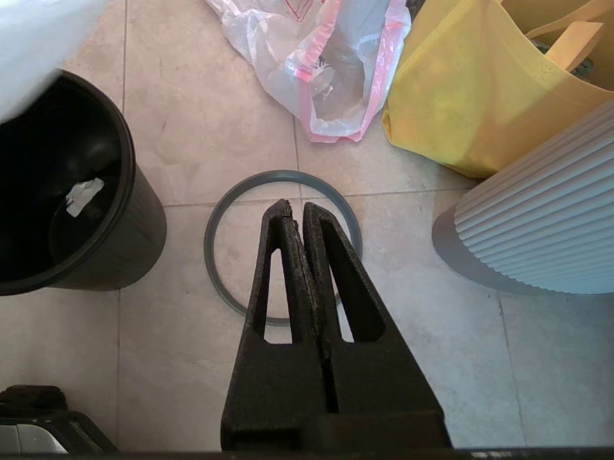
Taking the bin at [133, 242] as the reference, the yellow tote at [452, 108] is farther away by 11 cm.
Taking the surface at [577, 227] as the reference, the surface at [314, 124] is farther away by 21 cm.
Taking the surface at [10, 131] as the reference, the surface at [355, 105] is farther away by 18 cm.
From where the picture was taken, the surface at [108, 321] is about 62 cm away.
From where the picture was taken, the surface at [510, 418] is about 68 cm away.
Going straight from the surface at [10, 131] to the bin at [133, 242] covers 22 cm.
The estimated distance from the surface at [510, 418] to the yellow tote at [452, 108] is 49 cm.
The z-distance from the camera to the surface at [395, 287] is 69 cm.
